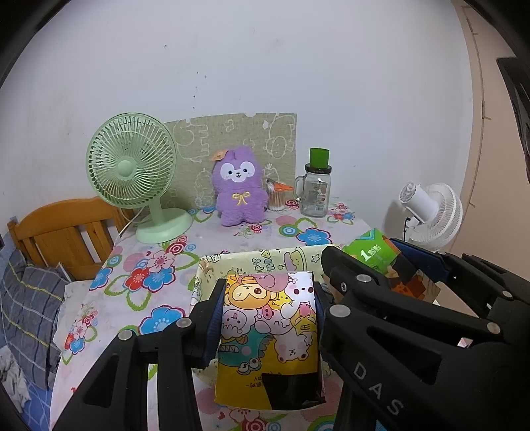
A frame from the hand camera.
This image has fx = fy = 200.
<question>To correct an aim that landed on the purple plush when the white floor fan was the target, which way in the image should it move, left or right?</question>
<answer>Right.</answer>
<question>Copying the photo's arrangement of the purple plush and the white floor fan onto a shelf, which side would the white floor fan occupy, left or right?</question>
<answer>Right.</answer>
